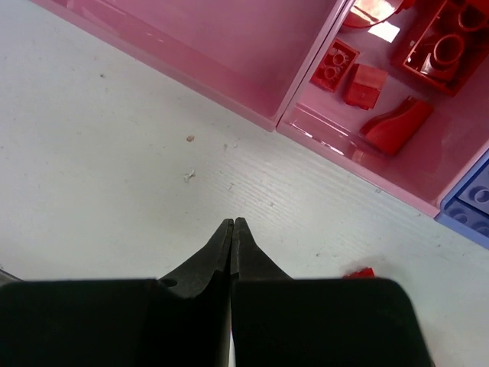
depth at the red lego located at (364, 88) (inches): 6
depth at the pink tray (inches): 7
